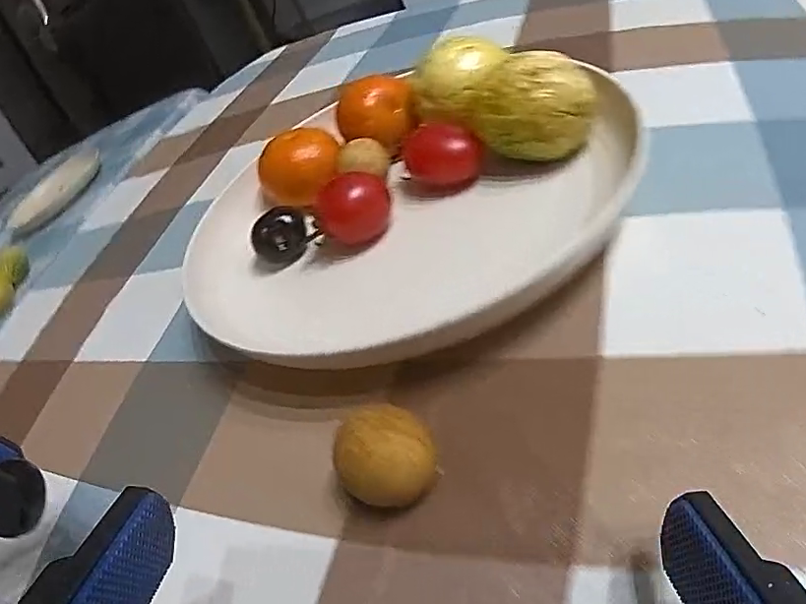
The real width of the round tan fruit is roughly 2.9 centimetres.
